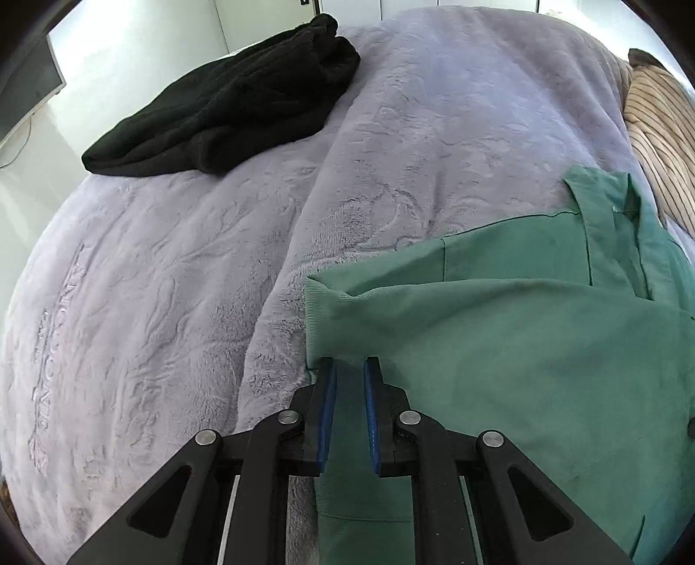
I need to know: is the spot at pixel (419, 120) nearer the camera than the spot at pixel (542, 350) is?
Answer:
Nope.
Checking: how far is the green shirt @ (521, 348) from my camera right now? Answer in a sentence.
Answer:
The photo places the green shirt @ (521, 348) at a depth of 13.0 centimeters.
Say whether the spot at pixel (272, 251) sits closer to the lens than the spot at pixel (206, 177) does.
Answer:
Yep.
Now find how far the green shirt @ (521, 348) is from the spot at pixel (272, 251). Answer in a sentence.
Answer:
The distance from the spot at pixel (272, 251) to the green shirt @ (521, 348) is 16.7 centimeters.
